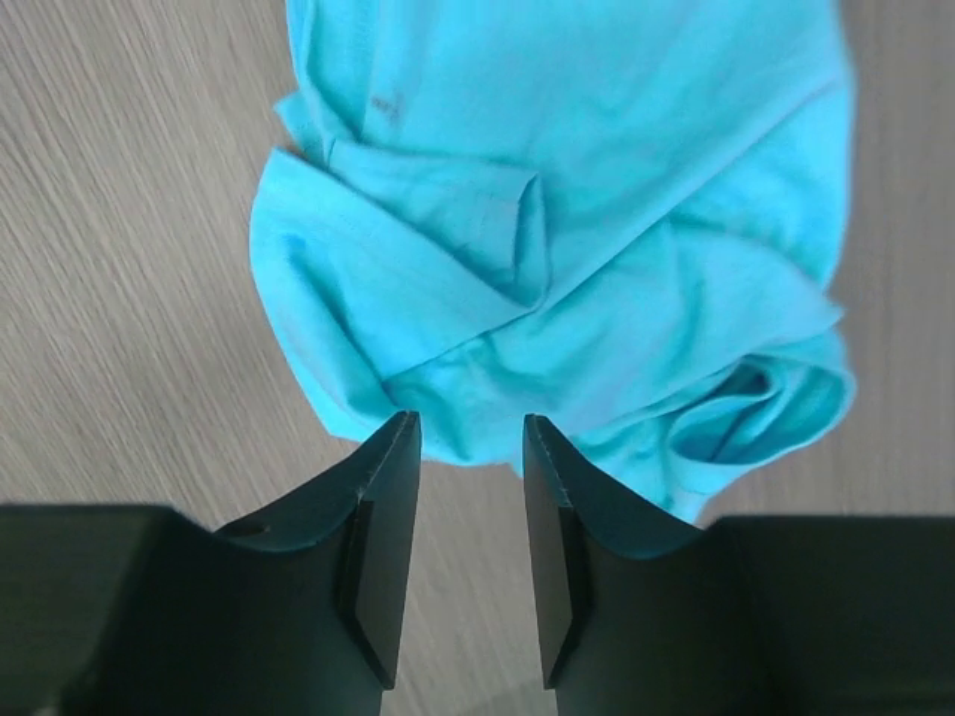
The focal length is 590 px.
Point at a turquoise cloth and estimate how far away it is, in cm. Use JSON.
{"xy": [561, 209], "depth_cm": 22.1}
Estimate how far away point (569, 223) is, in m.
0.220
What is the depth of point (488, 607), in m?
0.308
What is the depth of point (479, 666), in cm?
32.0
